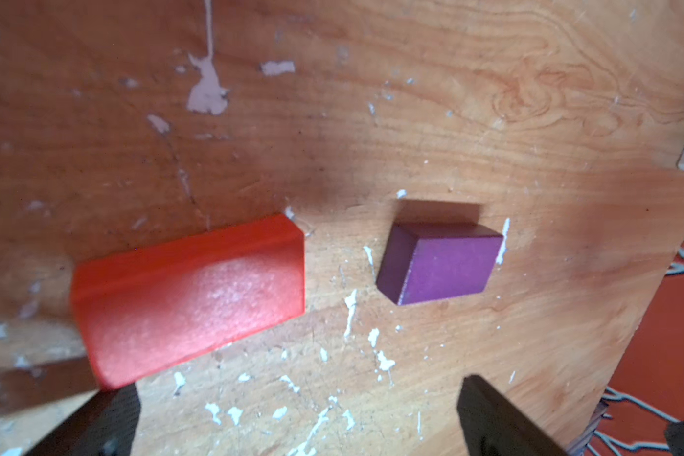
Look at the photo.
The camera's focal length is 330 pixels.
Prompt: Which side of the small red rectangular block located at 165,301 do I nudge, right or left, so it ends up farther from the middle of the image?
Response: right

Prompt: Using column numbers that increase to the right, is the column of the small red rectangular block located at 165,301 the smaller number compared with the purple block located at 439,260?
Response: yes

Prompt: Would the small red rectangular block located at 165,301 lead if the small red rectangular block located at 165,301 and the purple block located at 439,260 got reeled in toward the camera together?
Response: yes

